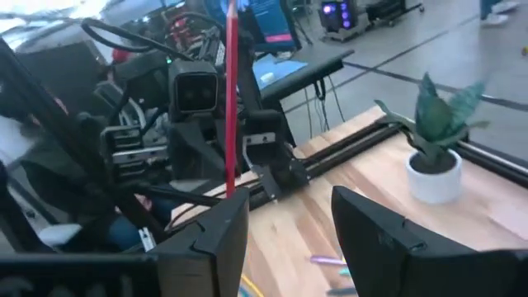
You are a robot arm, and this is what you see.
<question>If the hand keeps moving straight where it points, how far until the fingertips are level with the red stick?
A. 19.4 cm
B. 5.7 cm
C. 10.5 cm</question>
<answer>C</answer>
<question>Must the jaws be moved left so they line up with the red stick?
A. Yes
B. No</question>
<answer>A</answer>
